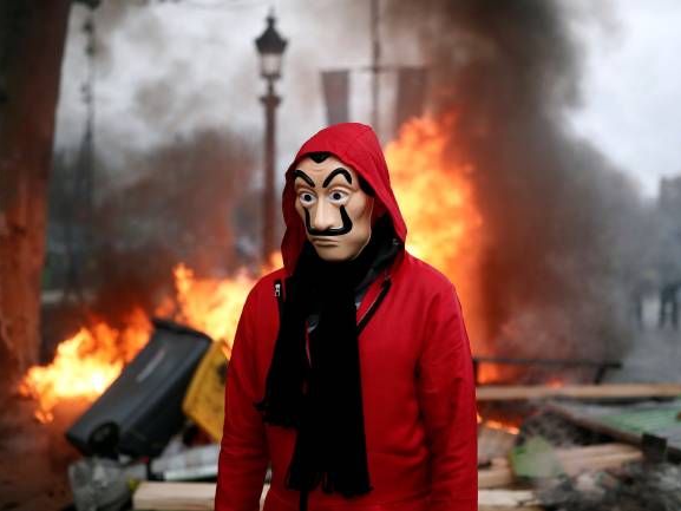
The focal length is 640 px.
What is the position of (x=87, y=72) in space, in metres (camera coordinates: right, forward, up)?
(-4.56, 11.43, 3.30)

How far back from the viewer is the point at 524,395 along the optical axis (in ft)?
21.2

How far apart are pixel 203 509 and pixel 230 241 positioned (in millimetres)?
17162

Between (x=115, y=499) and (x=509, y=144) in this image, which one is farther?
(x=509, y=144)

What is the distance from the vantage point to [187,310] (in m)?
9.85

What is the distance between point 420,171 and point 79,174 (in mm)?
8395

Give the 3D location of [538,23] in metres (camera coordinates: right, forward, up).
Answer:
(3.43, 11.15, 4.02)

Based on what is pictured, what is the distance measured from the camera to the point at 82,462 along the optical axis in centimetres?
443

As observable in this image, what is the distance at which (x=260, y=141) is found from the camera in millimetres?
16703

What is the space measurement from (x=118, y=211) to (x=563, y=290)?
37.4ft

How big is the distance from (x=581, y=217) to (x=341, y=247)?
9308 millimetres

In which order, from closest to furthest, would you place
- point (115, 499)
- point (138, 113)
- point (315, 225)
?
point (315, 225) → point (115, 499) → point (138, 113)

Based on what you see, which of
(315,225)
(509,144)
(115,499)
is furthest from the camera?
(509,144)

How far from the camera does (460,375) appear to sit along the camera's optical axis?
193 centimetres

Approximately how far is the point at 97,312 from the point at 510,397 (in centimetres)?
861

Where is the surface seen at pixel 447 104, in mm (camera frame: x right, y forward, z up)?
(1869, 11199, 2633)

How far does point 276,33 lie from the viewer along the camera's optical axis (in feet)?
29.1

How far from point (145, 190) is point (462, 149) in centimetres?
942

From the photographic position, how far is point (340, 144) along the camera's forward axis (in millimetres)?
2014

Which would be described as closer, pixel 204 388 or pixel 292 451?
pixel 292 451

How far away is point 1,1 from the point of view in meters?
6.81

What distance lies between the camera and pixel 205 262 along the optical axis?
17880 mm
